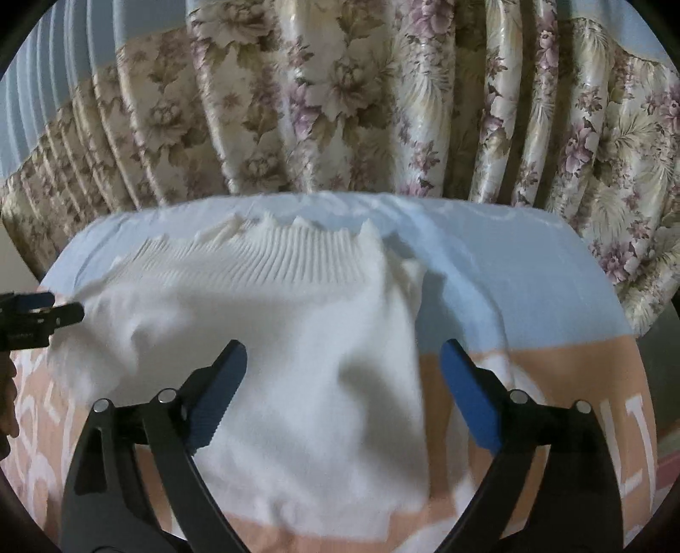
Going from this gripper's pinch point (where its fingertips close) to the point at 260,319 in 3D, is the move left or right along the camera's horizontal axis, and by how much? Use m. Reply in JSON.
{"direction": "left", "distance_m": 0.066}

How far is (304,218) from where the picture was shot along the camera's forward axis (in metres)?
0.303

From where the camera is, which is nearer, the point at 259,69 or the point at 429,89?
the point at 429,89

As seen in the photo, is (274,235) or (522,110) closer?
(274,235)

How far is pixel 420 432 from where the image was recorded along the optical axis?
13.1 cm

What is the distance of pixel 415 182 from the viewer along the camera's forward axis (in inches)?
17.96

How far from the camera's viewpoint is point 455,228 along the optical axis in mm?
287

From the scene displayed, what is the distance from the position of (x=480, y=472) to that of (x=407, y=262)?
0.177 metres

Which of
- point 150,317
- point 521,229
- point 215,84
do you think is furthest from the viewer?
point 215,84

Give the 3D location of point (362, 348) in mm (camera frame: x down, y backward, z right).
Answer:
(51, -173, 15)

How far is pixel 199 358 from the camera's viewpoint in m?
0.187

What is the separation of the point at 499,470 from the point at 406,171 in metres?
0.494

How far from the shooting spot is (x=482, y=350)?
0.599 ft

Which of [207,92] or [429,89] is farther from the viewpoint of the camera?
[207,92]

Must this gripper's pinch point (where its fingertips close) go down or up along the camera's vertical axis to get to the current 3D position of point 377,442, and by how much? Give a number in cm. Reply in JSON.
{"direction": "down", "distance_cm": 6.4}

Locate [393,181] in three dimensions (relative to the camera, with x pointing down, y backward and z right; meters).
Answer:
(-0.192, -0.531, 0.113)

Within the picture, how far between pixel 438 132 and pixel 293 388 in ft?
1.402

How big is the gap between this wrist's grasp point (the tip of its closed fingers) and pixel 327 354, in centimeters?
5.1

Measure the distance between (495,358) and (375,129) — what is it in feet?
1.561

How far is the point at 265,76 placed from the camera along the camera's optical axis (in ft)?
1.423

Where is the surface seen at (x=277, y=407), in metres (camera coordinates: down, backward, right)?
(0.092, -0.157, -0.043)

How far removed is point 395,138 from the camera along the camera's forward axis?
0.460 m

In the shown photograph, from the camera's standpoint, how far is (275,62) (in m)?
0.407

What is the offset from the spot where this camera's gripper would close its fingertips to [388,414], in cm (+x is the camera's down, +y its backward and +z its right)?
(4.9, -1.1, 2.8)

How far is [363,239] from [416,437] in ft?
0.628

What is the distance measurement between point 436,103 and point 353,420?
0.436m

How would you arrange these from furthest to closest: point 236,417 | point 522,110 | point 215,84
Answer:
point 215,84 > point 522,110 > point 236,417
